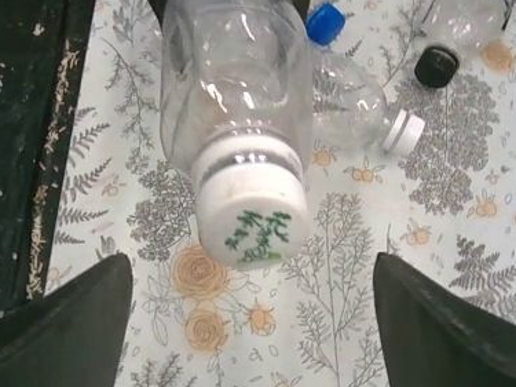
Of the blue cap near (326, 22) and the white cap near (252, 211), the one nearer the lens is the white cap.
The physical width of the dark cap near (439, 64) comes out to 3 centimetres.
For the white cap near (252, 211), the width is 3 centimetres.
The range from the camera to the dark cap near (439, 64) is 41 centimetres.
